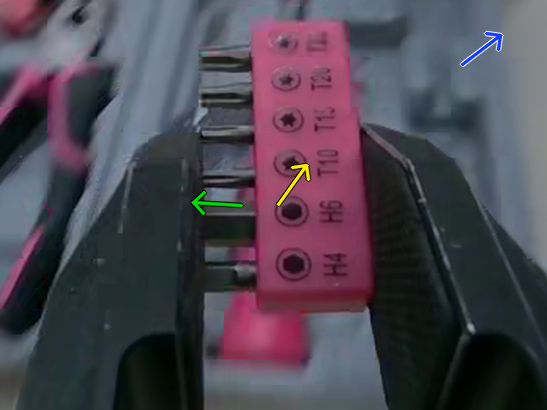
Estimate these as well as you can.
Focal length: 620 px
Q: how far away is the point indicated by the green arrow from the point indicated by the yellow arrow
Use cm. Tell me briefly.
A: Approximately 2.3 centimeters.
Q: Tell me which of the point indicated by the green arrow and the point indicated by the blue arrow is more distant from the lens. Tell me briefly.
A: The farther one is the point indicated by the blue arrow.
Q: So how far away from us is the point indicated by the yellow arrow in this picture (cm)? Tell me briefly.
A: It's roughly 8.9 centimeters from the lens.
